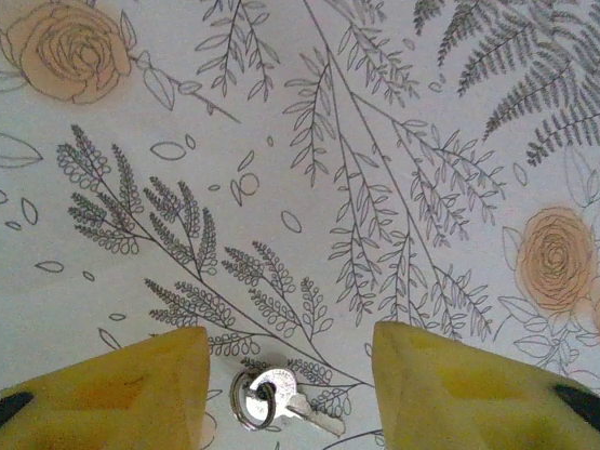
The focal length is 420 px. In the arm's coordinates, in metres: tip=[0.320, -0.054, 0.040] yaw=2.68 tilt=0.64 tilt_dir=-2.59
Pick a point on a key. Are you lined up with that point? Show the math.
Key: at (293, 404)
Where the gripper would land if lowered vertically: (257, 320)
Offset right in the image ≈ 0.011 m
Offset up in the image ≈ -0.024 m
Image right, in the arm's axes = (cos(yaw), sin(yaw)) = (cos(2.68), sin(2.68)) = (-0.895, 0.445)
Image up, in the arm's axes = (-sin(yaw), cos(yaw)) = (-0.445, -0.895)
Move = offset right × image right + offset up × image up = 0.011 × (-0.895, 0.445) + (-0.024) × (-0.445, -0.895) = (0.001, 0.026) m
Goal = tip + move = (0.320, -0.054) + (0.001, 0.026) = (0.321, -0.028) m
Length of the move = √(0.001² + 0.026²) = 0.026 m
Lined up (within 0.02 m)? 0.026 ≥ 0.02, so no
